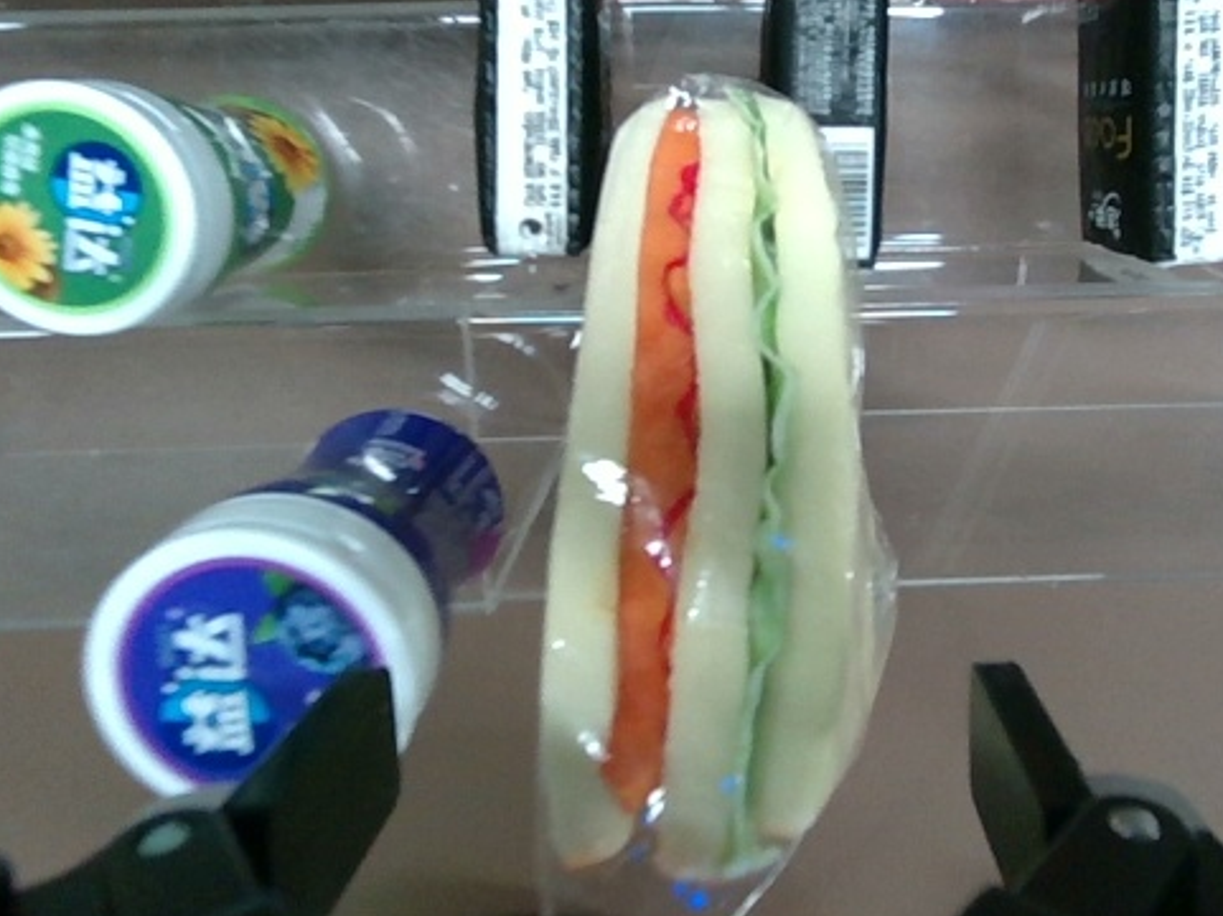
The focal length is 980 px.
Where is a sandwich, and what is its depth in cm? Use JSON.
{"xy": [718, 617], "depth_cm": 16.0}
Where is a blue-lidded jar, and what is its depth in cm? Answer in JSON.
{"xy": [316, 576], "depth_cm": 16.0}
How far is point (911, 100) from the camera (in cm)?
37.5
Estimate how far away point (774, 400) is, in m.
0.18
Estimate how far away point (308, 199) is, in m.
0.28
